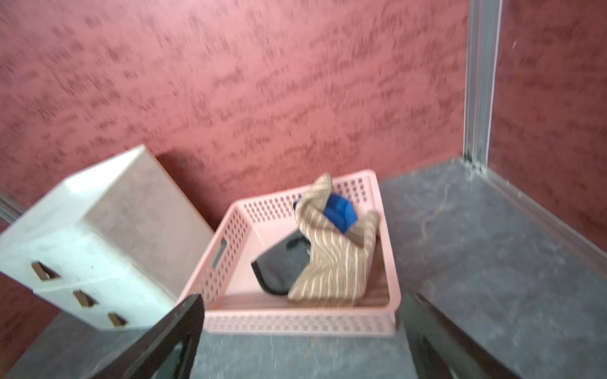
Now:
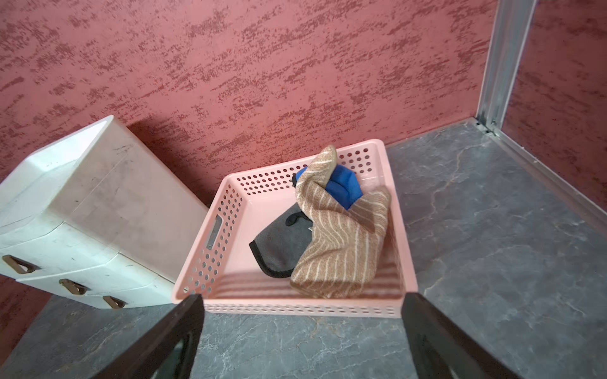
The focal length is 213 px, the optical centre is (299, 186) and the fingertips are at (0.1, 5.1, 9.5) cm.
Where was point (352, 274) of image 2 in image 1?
[344, 289]
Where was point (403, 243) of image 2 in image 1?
[389, 260]
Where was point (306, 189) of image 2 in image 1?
[304, 211]
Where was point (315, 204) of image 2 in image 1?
[312, 224]
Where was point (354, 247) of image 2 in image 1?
[345, 261]
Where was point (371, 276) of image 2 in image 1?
[361, 291]
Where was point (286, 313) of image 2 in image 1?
[282, 333]
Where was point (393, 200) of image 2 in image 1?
[382, 222]
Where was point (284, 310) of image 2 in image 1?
[280, 328]
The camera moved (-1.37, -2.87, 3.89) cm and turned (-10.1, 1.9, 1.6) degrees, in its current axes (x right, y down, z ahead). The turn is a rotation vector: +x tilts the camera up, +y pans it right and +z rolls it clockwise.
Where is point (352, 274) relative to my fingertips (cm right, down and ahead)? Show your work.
Match in image 1: (344, 289)
Lens distortion: small
Without the rotation = (344, 289) rotated by (10.1, -1.9, -1.6) degrees = (336, 244)
Parallax in y = 244 - 274 = -30 px
Pixels from centre = 244 - 186 = 58 px
Depth = (focal length · move down - pixels from centre · move ahead) / parallax = (213 · (-2.87) - 58 · 3.89) / (-30) = (-611.31 - 225.62) / (-30) = -836.93 / (-30) = 27.9 cm
Right of the camera ≈ 6.8 cm
Down from the camera ≈ 10.7 cm
Offset = (right, down, depth) - fingertips = (6.8, 10.7, 27.9) - (0.1, 5.1, 9.5) = (6.7, 5.6, 18.4) cm
Between the fingers? no
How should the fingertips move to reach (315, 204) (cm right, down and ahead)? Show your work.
Match in image 1: (312, 224)
Lens distortion: small, but non-square pixels can throw off triangulation
Estimated depth ≈ 31.9 cm
Right of the camera ≈ 2.3 cm
Down from the camera ≈ 2.5 cm
Offset = (right, down, depth) - fingertips = (2.3, 2.5, 31.9) - (0.1, 5.1, 9.5) = (2.2, -2.6, 22.4) cm
Between the fingers? no
